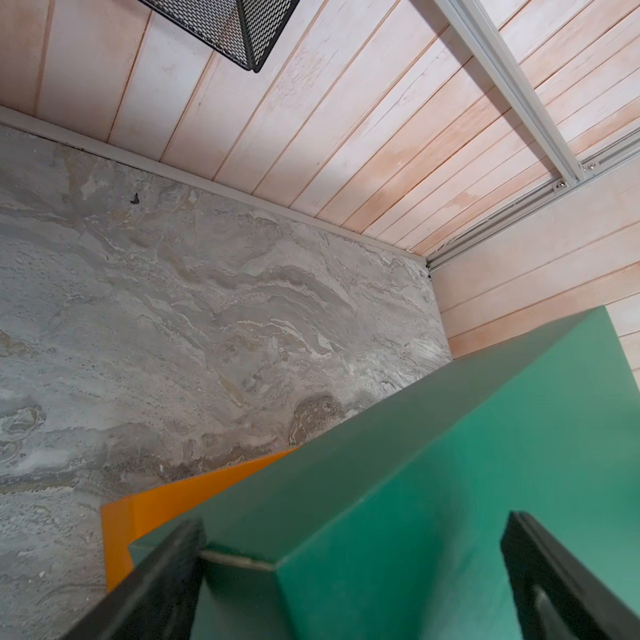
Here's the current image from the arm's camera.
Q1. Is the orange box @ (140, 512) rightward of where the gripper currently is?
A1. no

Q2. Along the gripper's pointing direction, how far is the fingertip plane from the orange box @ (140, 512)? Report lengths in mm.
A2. 108 millimetres

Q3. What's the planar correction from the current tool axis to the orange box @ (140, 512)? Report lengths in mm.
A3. left: 153 millimetres, down: 135 millimetres

